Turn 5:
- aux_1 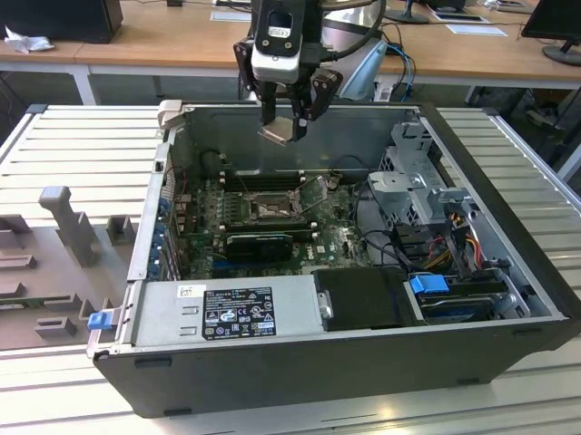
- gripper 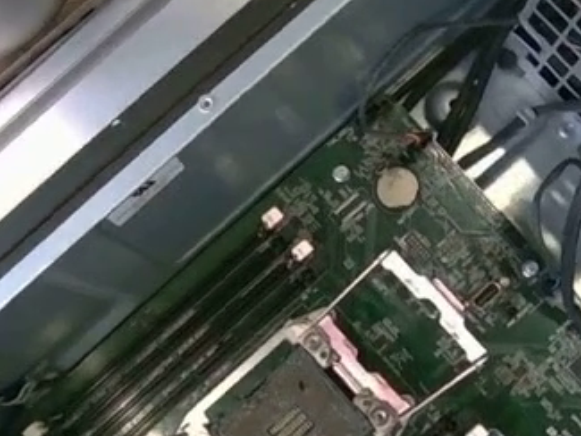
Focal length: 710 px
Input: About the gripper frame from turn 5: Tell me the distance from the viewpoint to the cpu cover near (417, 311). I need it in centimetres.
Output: About 33.3 cm from the camera.
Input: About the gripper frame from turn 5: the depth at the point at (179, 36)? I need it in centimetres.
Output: About 39.0 cm from the camera.
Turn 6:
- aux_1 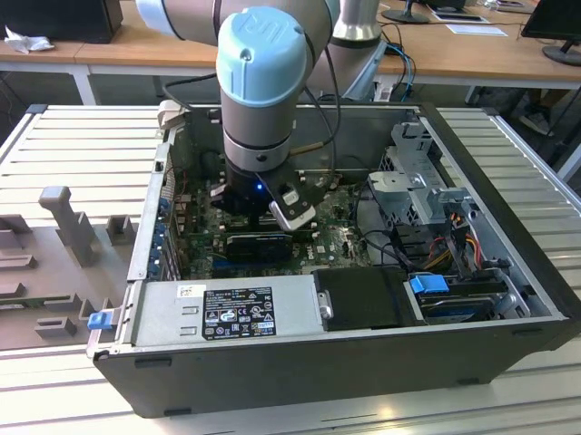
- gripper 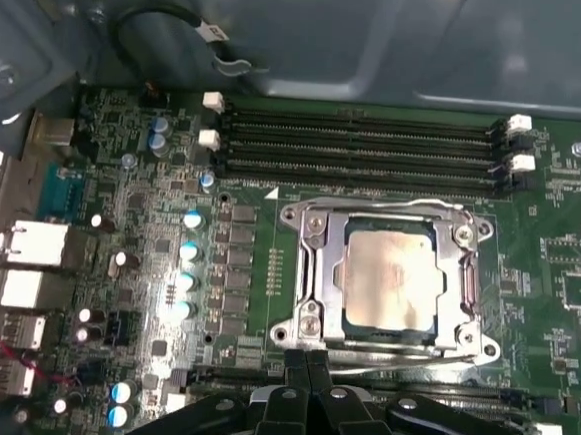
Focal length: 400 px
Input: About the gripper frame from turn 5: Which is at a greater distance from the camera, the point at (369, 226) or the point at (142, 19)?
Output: That's the point at (142, 19).
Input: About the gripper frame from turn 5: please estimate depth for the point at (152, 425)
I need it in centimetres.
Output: Maybe 32.9 cm.
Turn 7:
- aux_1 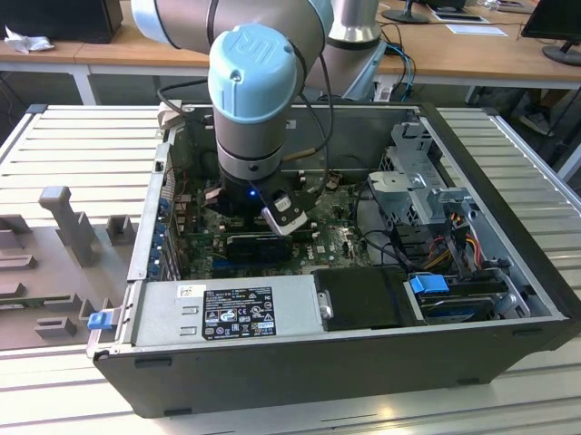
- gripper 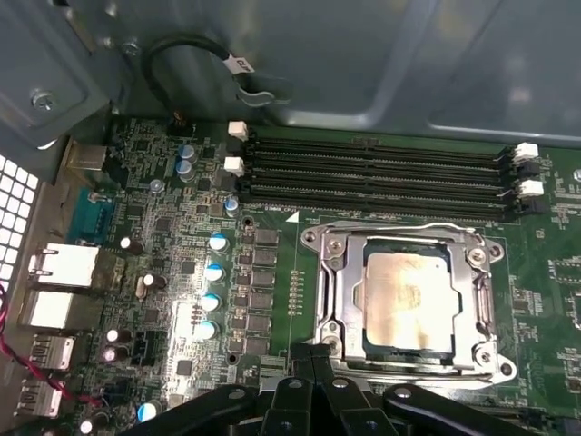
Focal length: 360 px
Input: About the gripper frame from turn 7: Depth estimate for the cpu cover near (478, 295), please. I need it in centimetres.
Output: Approximately 16.9 cm.
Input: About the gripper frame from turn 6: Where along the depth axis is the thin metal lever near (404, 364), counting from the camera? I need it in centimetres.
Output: Around 17.5 cm.
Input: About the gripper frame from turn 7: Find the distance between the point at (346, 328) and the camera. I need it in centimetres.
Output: Approximately 16.4 cm.
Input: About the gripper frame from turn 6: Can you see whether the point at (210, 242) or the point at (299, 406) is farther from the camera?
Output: The more distant is the point at (210, 242).
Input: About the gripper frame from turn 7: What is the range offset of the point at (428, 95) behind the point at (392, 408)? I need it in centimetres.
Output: The gap is 6.5 cm.
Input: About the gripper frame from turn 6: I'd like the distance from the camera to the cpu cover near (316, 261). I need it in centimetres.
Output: Depth: 18.1 cm.
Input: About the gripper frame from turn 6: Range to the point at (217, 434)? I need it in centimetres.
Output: Its depth is about 10.0 cm.
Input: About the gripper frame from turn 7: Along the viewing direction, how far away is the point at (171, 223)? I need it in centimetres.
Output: 18.3 cm from the camera.
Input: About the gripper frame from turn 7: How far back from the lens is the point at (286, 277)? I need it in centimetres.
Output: I'd say 17.6 cm.
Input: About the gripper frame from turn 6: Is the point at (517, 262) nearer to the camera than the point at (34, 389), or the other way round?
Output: It's the point at (34, 389).
